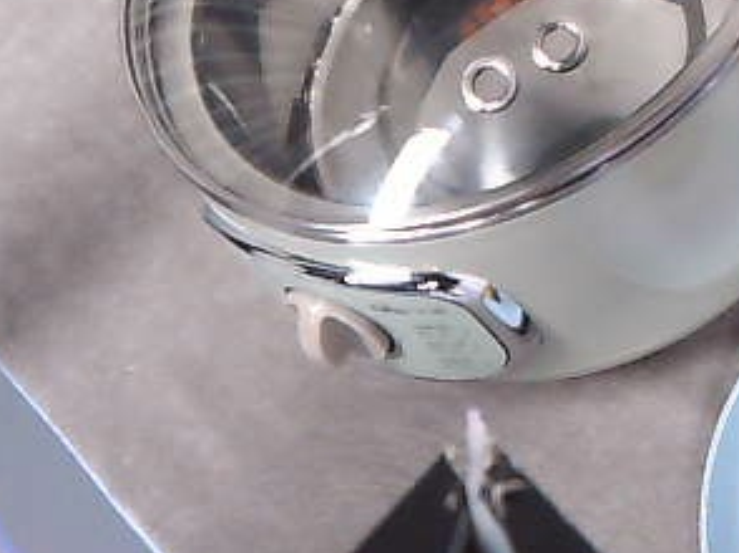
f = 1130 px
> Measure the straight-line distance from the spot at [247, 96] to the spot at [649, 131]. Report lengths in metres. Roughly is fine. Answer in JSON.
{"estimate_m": 0.18}
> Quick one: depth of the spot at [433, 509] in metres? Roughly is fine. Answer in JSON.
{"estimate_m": 0.11}
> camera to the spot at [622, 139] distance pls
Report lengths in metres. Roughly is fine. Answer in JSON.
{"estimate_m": 0.30}
